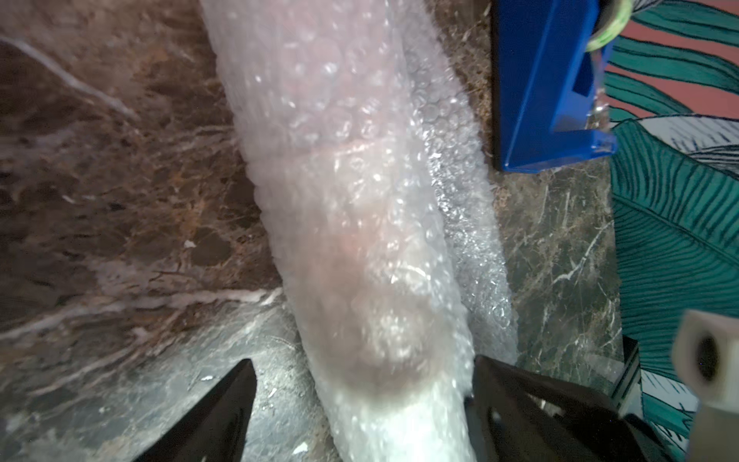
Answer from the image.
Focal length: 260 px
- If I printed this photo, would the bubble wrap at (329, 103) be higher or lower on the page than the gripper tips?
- higher
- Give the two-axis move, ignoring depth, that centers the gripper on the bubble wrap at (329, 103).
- left 1 cm; up 8 cm
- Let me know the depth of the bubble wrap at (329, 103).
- 9 cm
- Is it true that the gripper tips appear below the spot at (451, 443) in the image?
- no
